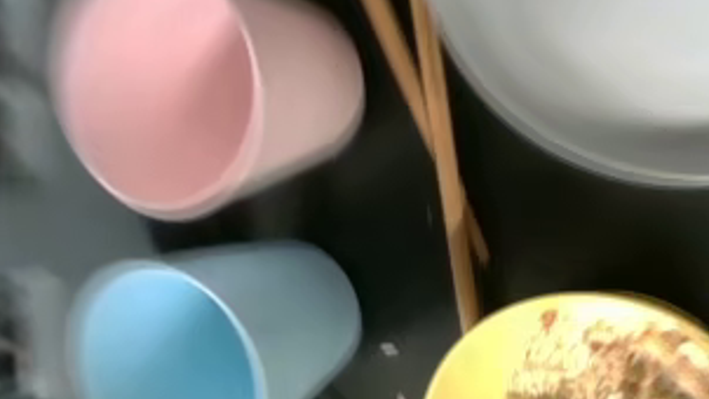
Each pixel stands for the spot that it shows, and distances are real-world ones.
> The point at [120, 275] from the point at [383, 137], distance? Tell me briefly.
That's roughly 10.8 cm.
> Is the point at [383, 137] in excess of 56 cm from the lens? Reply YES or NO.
NO
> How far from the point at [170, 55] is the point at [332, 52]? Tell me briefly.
It's about 5.7 cm.
